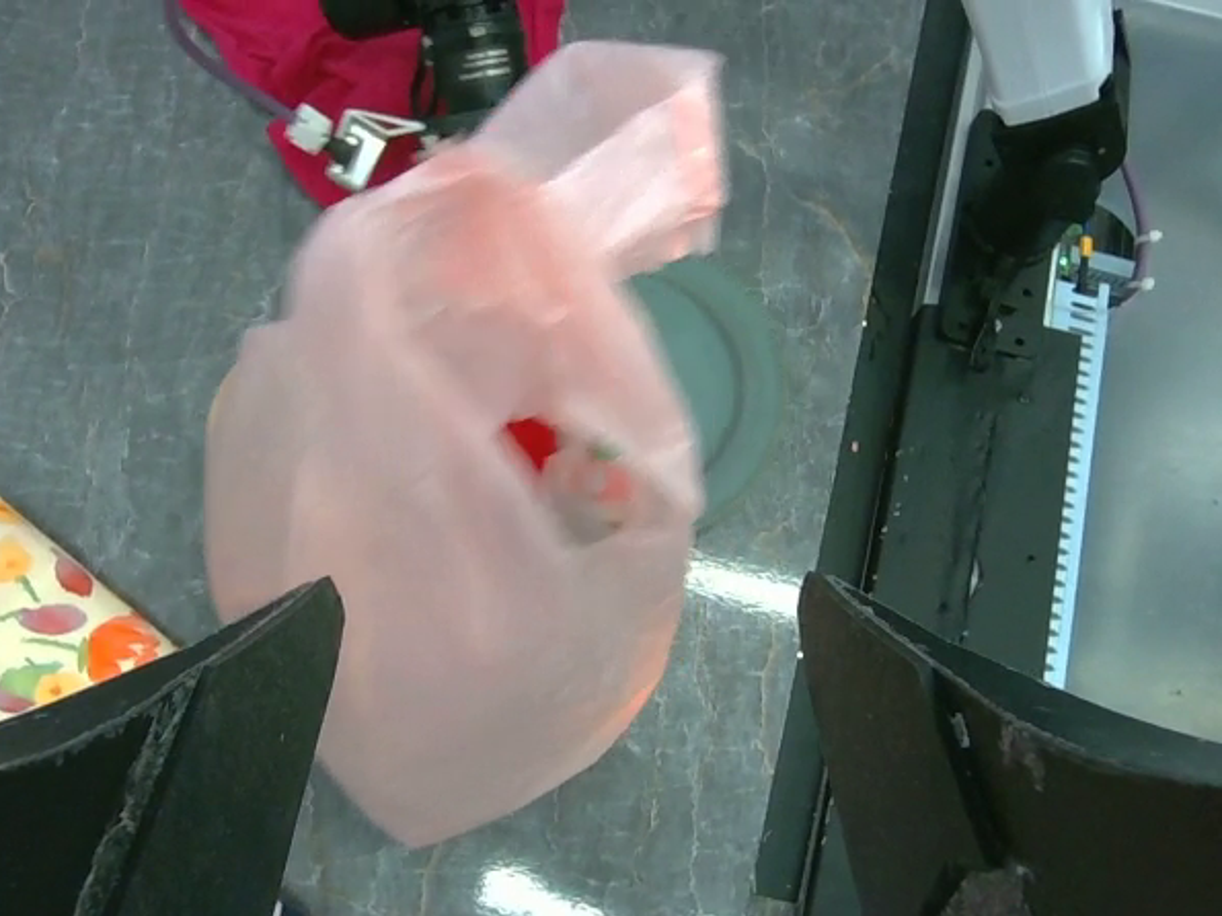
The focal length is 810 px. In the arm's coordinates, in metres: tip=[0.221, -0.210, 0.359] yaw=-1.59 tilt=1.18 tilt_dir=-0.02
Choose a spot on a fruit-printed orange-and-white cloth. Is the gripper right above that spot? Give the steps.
Fruit-printed orange-and-white cloth: pixel (15, 627)
Where the gripper would land: (582, 698)
Error right in the image ≈ -0.320 m
Error up in the image ≈ 0.038 m
Image right, in the arm's axes = (cos(yaw), sin(yaw)) = (cos(-1.59), sin(-1.59)) = (-0.019, -1.000)
Image up, in the arm's axes = (-sin(yaw), cos(yaw)) = (1.000, -0.019)
Move = error right × image right + error up × image up = -0.320 × (-0.019, -1.000) + 0.038 × (1.000, -0.019) = (0.044, 0.319) m
New position = tip + move = (0.221, -0.210) + (0.044, 0.319) = (0.265, 0.109) m
Distance to move = √(0.044² + 0.319²) = 0.322 m
Lined up (within 0.02 m)? 0.322 ≥ 0.02, so no
